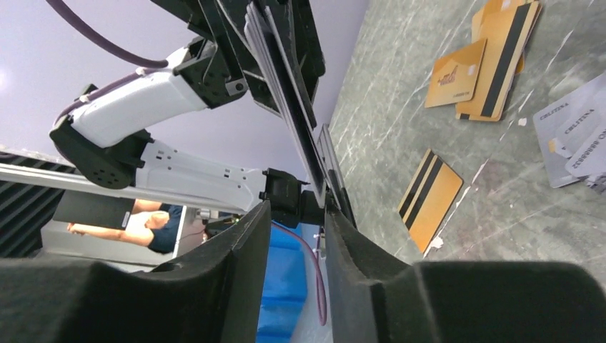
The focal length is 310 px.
**Question:** the depth at the spot at (463, 116)?
**Answer:** approximately 11.0 inches

**Question:** Depth-wise, the spot at (162, 108) or the spot at (481, 139): which comes first?
**Answer:** the spot at (481, 139)

**Question:** The spot at (354, 174) vs the spot at (27, 242), which is nearer the lens?
**Answer:** the spot at (354, 174)

